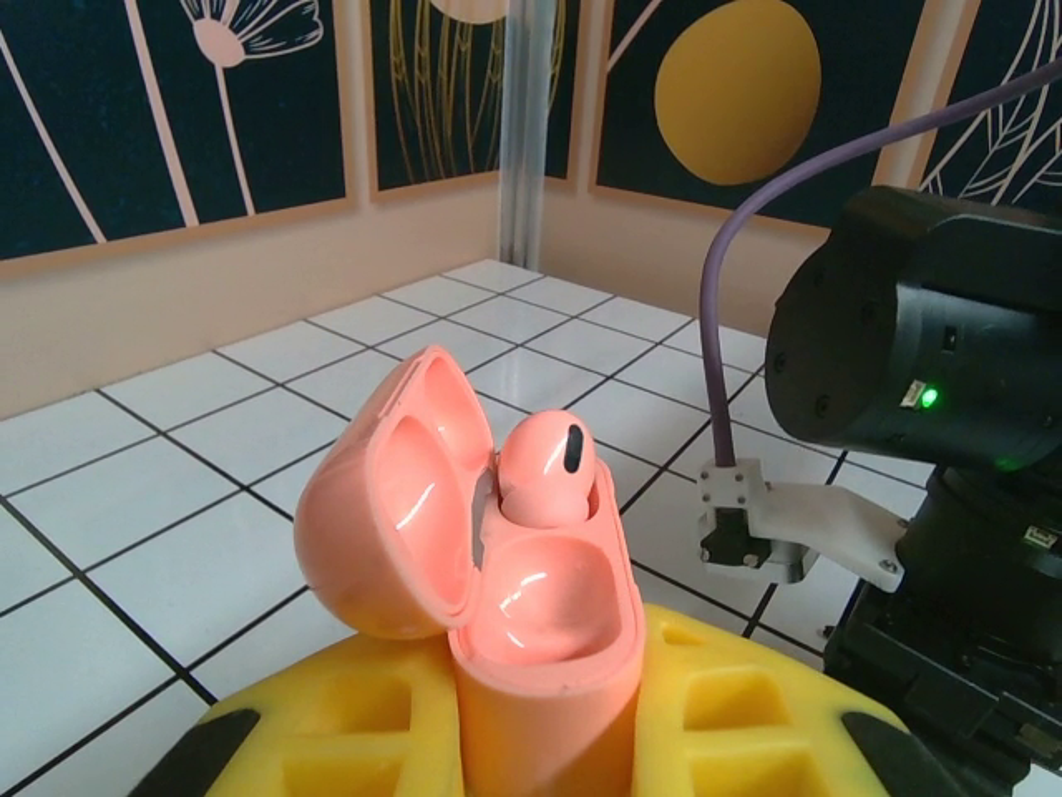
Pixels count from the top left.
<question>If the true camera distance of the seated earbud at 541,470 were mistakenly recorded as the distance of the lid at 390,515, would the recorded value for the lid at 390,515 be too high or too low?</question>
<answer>too high</answer>
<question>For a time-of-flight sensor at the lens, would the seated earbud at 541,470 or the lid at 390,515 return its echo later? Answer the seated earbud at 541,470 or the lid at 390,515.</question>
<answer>the seated earbud</answer>
